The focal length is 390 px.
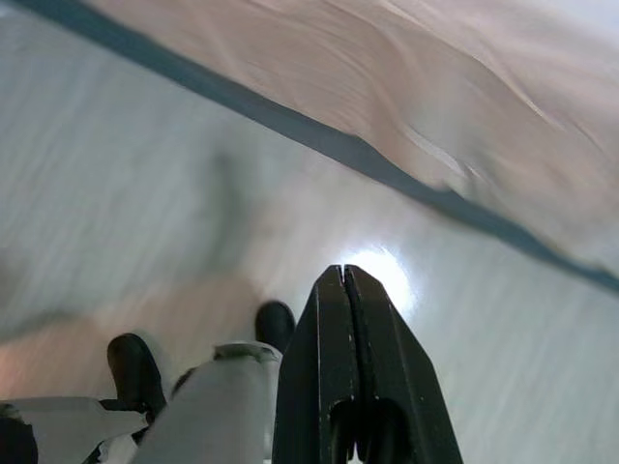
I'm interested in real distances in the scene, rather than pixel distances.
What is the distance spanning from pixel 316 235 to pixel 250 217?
0.115m

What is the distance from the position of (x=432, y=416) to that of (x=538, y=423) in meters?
0.720

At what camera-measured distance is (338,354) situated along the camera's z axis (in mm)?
73

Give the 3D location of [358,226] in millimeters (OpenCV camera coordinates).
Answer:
(79, -1, 657)

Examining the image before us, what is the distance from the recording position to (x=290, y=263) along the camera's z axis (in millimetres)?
654

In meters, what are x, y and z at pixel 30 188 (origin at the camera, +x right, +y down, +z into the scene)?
(-0.486, -0.066, 0.677)

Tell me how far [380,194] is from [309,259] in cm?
16.1

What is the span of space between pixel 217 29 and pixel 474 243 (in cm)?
50.2

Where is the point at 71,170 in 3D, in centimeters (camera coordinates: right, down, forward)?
(-41.8, -9.9, 68.0)

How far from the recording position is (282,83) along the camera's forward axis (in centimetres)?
40.0

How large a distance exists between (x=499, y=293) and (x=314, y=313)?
0.649 m

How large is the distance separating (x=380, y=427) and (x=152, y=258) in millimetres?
654

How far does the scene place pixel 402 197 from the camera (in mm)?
659

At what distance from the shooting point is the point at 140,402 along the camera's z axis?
56.8 centimetres

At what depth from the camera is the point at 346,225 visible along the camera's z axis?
657 mm

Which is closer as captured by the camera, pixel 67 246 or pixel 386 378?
pixel 386 378

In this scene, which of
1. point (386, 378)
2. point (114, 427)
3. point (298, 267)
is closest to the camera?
point (386, 378)

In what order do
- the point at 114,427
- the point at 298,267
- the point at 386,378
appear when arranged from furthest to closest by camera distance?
the point at 298,267, the point at 114,427, the point at 386,378

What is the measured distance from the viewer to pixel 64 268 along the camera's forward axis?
0.660m

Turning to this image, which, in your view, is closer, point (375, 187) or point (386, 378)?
point (386, 378)

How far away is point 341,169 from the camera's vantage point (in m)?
0.667

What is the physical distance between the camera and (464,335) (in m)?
0.641
